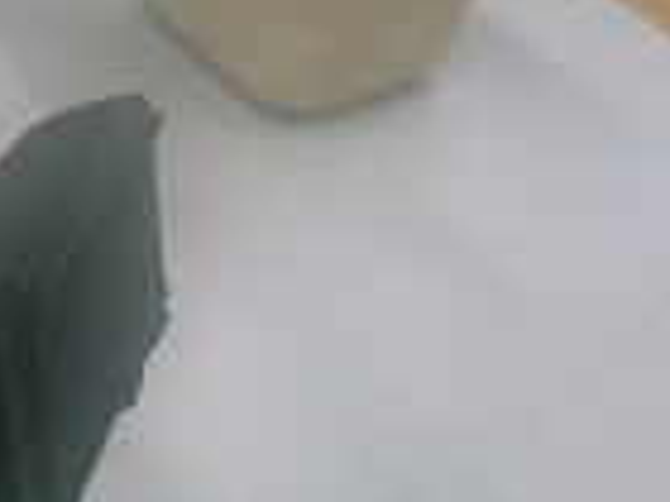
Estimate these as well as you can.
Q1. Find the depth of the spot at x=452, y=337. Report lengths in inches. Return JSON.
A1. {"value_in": 9.9}

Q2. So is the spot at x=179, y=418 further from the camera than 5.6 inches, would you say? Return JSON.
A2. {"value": true}

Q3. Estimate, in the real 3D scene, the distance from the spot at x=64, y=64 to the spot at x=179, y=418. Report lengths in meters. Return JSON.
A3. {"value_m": 0.120}

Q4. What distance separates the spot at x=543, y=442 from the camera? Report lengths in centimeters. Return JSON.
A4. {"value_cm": 23.6}

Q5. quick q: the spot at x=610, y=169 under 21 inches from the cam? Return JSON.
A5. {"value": true}

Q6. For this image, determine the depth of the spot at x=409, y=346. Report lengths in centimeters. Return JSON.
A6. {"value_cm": 24.6}

